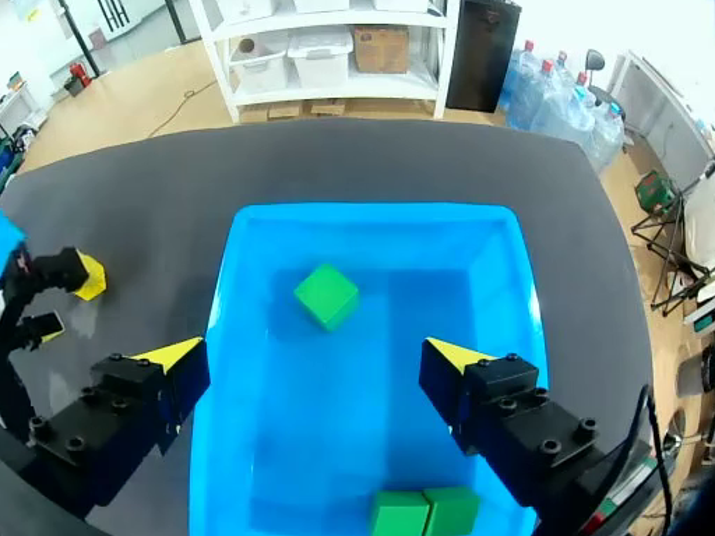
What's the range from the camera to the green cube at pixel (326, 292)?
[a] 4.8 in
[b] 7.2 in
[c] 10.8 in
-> b
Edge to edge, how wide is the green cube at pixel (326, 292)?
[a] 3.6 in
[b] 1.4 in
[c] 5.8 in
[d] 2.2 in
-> b
